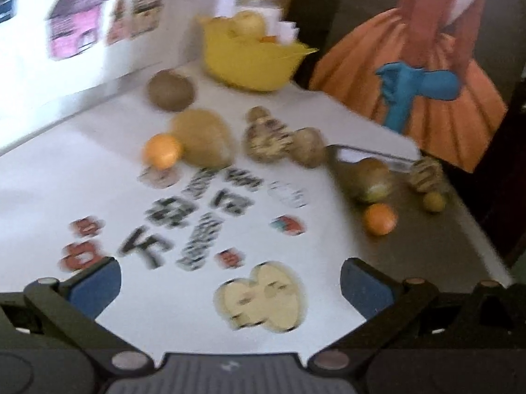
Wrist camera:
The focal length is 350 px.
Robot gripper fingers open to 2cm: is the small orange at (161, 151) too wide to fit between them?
Yes.
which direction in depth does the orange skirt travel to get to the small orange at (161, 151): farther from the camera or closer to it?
Closer.
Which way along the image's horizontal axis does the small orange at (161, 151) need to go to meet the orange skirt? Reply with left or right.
Right.
